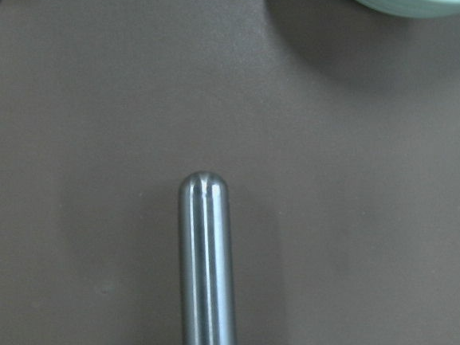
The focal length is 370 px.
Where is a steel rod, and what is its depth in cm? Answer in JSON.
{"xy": [205, 265], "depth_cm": 17.0}
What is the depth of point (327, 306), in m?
0.195
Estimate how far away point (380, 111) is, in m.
0.207
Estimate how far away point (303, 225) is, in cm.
19.8
